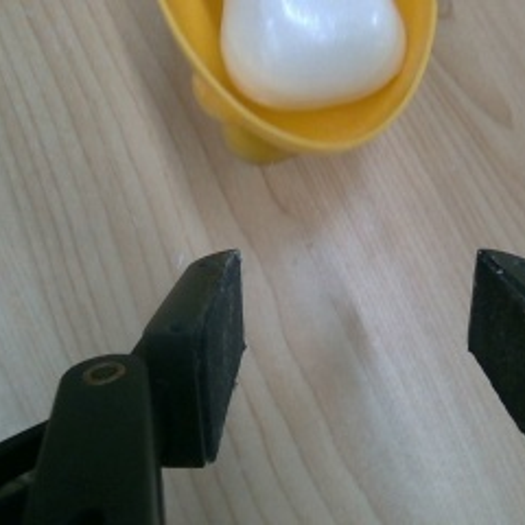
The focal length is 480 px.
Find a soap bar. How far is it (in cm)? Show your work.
Location: (313, 51)
Opposite edges: (224, 54), (403, 54)
Span in the image = 403 - 224 = 179 px
Actual span ≈ 4.7 cm
Depth = focal length * actual span / span in the image = 480 * 4.7 / 179 = 12.6 cm
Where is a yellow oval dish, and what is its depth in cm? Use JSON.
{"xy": [272, 134], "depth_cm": 11.8}
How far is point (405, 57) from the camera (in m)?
0.126
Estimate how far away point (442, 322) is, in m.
0.165
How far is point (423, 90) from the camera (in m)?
0.180
